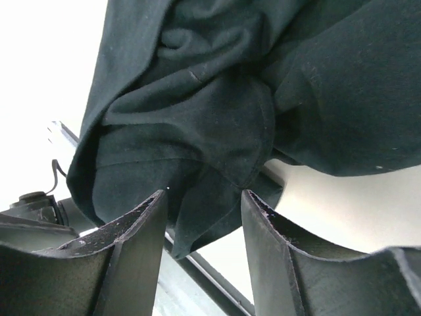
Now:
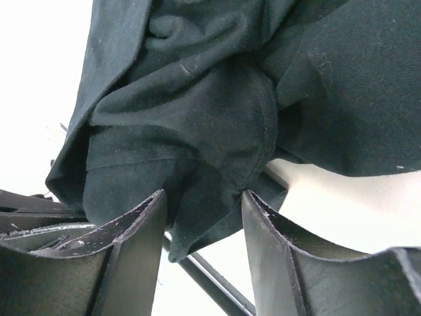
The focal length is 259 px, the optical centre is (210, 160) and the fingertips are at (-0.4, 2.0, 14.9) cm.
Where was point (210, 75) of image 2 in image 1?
[215, 81]
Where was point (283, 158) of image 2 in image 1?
[279, 159]
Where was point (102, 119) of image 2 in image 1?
[114, 119]
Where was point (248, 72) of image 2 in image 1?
[249, 80]
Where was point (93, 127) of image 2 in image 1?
[105, 126]
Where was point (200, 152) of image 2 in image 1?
[203, 154]
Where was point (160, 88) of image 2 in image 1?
[170, 91]
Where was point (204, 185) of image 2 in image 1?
[205, 185]
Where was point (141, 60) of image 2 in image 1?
[152, 66]
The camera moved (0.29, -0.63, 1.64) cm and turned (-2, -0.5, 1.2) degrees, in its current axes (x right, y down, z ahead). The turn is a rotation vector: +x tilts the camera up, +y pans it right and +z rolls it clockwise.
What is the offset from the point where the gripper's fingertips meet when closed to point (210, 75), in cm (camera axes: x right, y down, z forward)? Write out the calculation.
In image 1: (215, 81)
Lens distortion: small
With the camera's turn undone = (215, 81) rotated by (2, 0.5, -1.2) degrees = (216, 71)
Shift in x = 216 − 210 = 6 px, too small to triangulate
Depth ≈ 13.1 cm
Right of the camera = (x − centre x) × depth ÷ focal length = (210 − 210) × 13.1 ÷ 259 = 0.0 cm
Down from the camera = (y − centre y) × depth ÷ focal length = (75 − 160) × 13.1 ÷ 259 = -4.3 cm
Offset = (right, down, depth) − fingertips = (0.0, -4.3, 13.1) − (-0.4, 2.0, 14.9) = (0.4, -6.3, -1.8) cm
Would closing now pinch that exact spot? no
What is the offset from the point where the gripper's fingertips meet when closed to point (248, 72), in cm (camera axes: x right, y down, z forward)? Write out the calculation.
In image 1: (249, 80)
Lens distortion: small
With the camera's turn undone = (249, 80) rotated by (2, 0.5, -1.2) degrees = (250, 69)
Shift in y = 69 − 72 = -3 px, too small to triangulate
Depth ≈ 13.5 cm
Right of the camera = (x − centre x) × depth ÷ focal length = (248 − 210) × 13.5 ÷ 259 = 2.0 cm
Down from the camera = (y − centre y) × depth ÷ focal length = (72 − 160) × 13.5 ÷ 259 = -4.6 cm
Offset = (right, down, depth) − fingertips = (2.0, -4.6, 13.5) − (-0.4, 2.0, 14.9) = (2.4, -6.6, -1.4) cm
Would closing now pinch that exact spot? no
